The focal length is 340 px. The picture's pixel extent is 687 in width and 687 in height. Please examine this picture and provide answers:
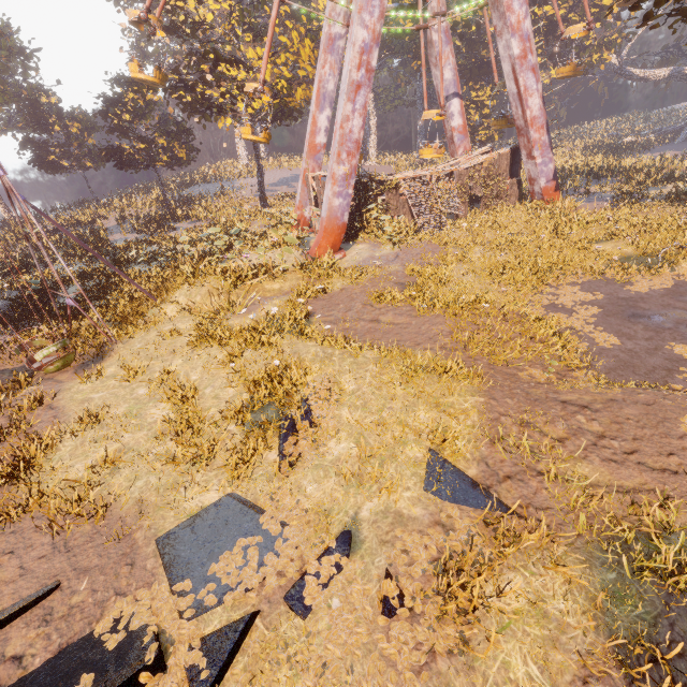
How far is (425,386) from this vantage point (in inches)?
296

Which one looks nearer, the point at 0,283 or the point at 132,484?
the point at 132,484

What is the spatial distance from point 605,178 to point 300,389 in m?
36.6

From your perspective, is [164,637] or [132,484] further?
[132,484]

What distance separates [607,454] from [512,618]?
3351 millimetres

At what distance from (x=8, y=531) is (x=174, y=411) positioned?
3514 millimetres

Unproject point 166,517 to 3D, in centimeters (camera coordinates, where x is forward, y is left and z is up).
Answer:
(605, 311, -307)

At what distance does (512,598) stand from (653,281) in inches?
535

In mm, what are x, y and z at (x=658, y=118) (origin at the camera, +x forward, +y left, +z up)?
(64500, -59159, 42227)

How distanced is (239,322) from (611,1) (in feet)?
163

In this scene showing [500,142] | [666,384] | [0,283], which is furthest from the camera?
[500,142]

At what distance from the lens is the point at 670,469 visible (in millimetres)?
5445

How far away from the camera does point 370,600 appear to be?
4.32 metres

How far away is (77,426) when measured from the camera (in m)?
8.40

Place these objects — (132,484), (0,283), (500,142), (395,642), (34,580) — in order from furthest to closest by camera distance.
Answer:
1. (500,142)
2. (0,283)
3. (132,484)
4. (34,580)
5. (395,642)

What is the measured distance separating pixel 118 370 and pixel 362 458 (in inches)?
352

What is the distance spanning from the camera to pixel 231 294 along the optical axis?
578 inches

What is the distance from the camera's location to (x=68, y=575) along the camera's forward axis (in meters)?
5.35

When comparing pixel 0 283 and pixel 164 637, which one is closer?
pixel 164 637

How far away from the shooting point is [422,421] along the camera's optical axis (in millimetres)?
6859

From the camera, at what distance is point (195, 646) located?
4.29 metres

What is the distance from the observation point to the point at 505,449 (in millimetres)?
6000

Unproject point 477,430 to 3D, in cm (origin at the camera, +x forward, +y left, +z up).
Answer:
(655, -255, -167)
